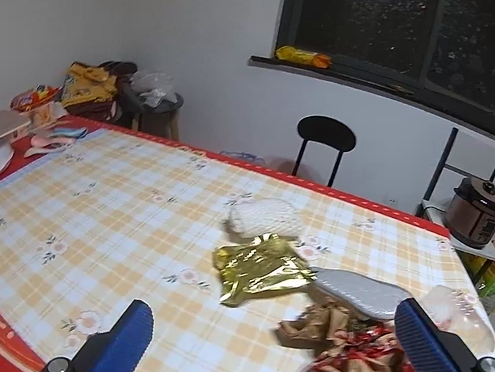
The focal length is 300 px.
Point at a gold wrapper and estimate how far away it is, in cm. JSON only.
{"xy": [265, 264], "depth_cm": 43.5}
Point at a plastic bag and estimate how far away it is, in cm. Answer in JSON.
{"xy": [156, 86], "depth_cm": 119.0}
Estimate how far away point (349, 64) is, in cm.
132.3
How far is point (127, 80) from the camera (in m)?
1.185
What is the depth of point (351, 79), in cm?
126.9
